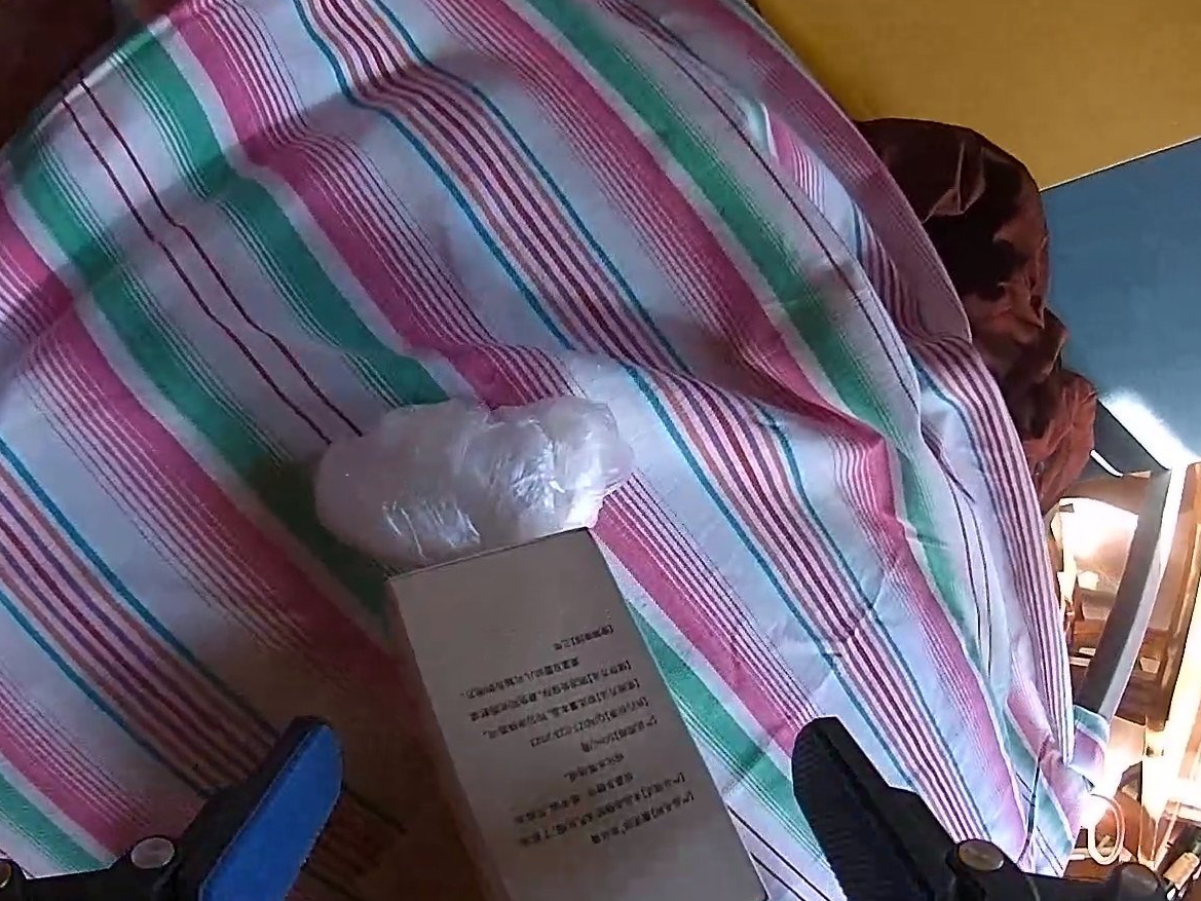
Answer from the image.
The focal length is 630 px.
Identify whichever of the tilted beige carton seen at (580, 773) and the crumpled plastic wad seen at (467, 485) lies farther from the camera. The crumpled plastic wad
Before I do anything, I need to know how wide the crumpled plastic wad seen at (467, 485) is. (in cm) Around 3.6 centimetres
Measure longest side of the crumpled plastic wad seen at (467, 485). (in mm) Around 77 millimetres
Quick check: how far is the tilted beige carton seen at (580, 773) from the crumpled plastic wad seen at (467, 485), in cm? Around 6.6 centimetres
